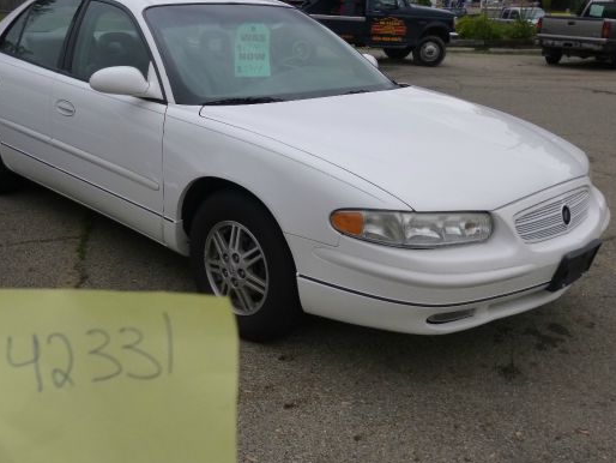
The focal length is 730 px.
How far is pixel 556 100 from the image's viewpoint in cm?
1202

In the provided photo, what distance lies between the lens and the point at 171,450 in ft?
3.65

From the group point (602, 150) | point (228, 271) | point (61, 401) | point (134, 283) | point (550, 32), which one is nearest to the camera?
point (61, 401)

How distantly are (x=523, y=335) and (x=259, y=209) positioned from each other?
1496 millimetres

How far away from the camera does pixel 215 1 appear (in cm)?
430

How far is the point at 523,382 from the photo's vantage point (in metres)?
3.23

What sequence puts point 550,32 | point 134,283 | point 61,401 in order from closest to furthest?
point 61,401, point 134,283, point 550,32

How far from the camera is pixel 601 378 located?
10.8ft

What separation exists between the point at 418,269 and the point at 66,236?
278cm

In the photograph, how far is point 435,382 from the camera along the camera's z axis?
126 inches

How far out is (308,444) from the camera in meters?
2.74

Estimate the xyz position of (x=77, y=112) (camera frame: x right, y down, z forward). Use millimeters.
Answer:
(-1318, -681, 4094)

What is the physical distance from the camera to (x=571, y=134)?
889 centimetres

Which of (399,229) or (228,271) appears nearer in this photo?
(399,229)

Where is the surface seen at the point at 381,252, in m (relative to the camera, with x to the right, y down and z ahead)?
(0.28, 0.08, 2.82)

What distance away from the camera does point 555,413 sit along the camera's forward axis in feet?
9.87

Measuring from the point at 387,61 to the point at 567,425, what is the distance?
52.1 ft

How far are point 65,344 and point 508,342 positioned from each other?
2.84 m

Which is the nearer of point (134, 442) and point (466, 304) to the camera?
point (134, 442)

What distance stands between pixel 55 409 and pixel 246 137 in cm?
221

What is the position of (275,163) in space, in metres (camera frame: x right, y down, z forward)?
(-0.14, -0.28, 3.05)

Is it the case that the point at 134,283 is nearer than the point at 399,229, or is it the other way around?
the point at 399,229

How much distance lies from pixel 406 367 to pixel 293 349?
1.73ft
